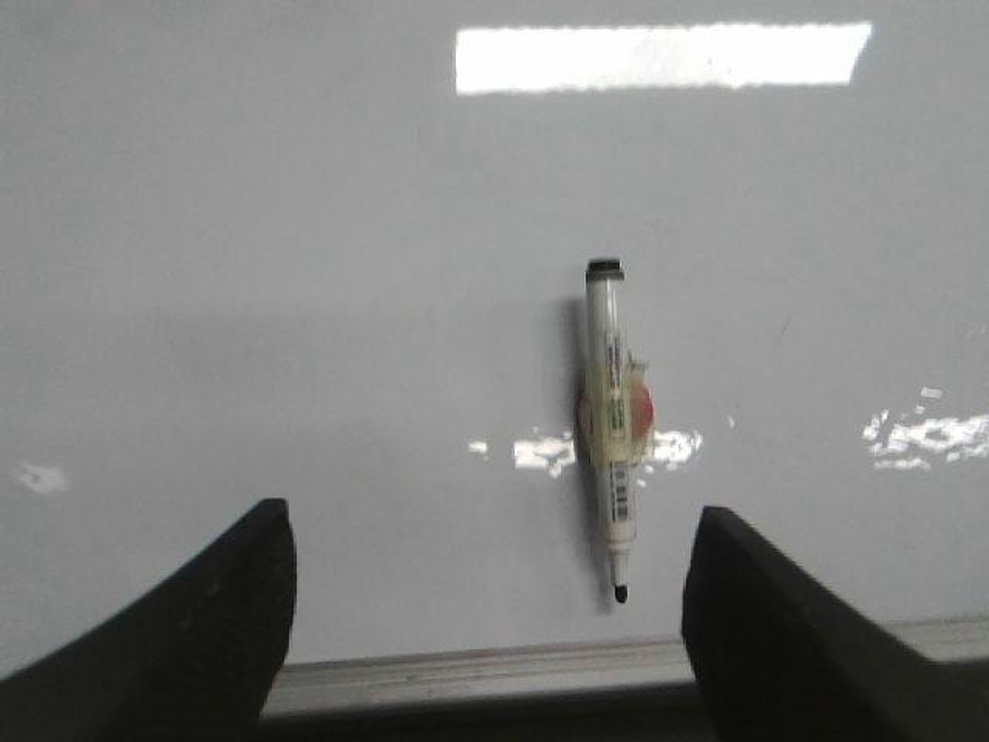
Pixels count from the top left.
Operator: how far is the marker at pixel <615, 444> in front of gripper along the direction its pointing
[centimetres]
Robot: 16.4 centimetres.
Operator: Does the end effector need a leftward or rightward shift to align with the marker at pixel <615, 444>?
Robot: Right.
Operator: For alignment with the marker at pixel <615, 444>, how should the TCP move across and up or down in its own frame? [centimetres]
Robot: Right 4.9 centimetres; down 6.9 centimetres.
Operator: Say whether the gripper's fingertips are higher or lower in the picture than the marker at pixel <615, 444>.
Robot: Lower.
